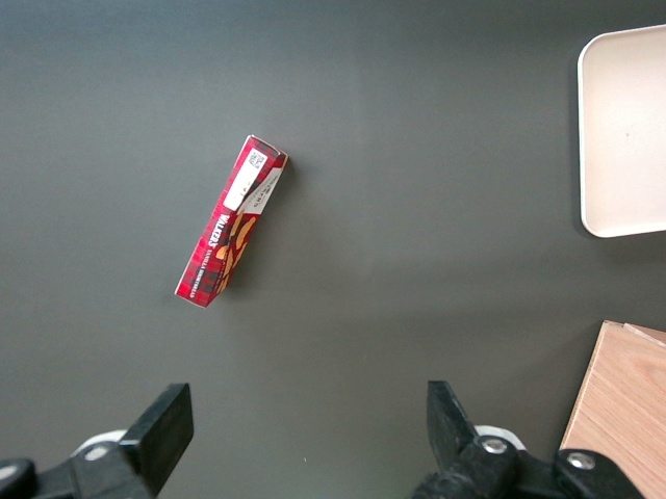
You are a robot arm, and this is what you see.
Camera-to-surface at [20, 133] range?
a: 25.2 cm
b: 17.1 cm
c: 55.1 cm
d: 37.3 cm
c
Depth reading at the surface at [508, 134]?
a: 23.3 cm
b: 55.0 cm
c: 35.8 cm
b
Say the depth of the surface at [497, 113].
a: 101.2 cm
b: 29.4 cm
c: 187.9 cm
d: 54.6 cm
d
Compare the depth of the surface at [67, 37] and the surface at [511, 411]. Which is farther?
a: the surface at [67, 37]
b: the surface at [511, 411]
b
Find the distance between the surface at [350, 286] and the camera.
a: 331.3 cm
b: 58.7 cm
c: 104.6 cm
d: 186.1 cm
b
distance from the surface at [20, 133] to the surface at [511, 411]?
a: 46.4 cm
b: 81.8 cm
b
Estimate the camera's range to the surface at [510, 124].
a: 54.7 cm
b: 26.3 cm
a
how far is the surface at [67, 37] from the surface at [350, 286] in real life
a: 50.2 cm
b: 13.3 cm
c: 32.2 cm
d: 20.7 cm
a
